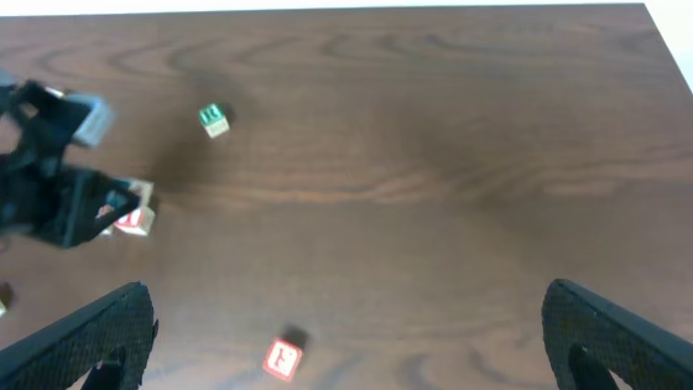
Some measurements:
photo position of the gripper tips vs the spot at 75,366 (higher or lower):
Higher.
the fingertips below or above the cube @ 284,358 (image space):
Above.
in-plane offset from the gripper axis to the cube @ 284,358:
Left by 2.4 in, down by 11.1 in.
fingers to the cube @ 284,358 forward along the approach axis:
8.7 in.
